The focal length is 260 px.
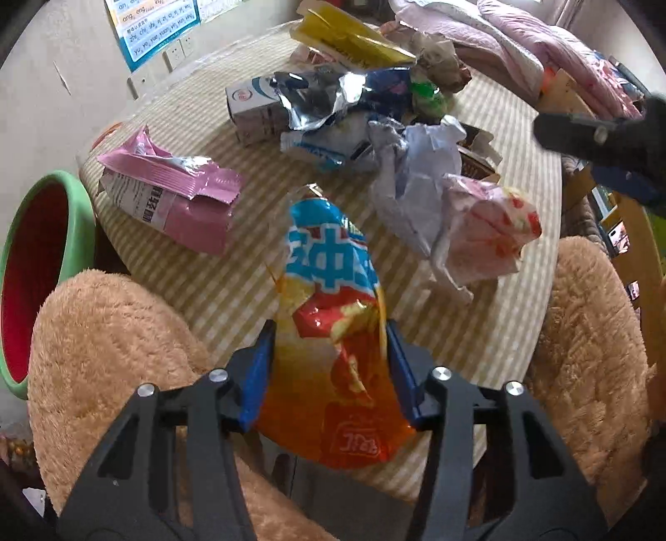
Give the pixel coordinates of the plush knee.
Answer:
[104,354]

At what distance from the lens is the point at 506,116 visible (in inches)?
9.56

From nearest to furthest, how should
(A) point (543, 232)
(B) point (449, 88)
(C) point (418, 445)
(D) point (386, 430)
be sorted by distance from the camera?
(D) point (386, 430)
(C) point (418, 445)
(A) point (543, 232)
(B) point (449, 88)

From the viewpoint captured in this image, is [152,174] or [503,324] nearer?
[152,174]

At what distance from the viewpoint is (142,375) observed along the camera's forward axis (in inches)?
3.00

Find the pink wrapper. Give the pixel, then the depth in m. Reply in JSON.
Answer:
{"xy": [174, 195], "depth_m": 0.121}

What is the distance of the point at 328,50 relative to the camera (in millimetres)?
179

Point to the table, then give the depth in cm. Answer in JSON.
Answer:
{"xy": [491, 333], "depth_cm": 14.3}

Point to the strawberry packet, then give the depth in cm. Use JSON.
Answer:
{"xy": [488, 228], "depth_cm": 11.8}

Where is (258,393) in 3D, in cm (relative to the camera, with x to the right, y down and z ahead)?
(-2.5, 4.6, 7.9)

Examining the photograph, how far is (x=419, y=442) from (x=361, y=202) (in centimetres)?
16.2

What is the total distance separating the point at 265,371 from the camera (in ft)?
0.293

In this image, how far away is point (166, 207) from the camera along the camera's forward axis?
0.396ft

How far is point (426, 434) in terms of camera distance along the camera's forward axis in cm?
11.9

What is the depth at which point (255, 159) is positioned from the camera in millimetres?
183

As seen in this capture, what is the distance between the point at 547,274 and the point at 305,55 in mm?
358

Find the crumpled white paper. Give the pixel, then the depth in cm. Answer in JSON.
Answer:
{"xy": [416, 183], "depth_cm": 12.4}

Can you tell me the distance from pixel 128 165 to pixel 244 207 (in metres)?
0.090

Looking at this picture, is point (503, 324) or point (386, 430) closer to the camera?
point (386, 430)

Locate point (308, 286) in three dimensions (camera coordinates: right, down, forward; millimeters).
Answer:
(-9, 10, 103)

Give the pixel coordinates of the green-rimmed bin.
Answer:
(50, 265)

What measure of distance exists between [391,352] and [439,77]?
312 mm

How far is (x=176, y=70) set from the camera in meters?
0.254
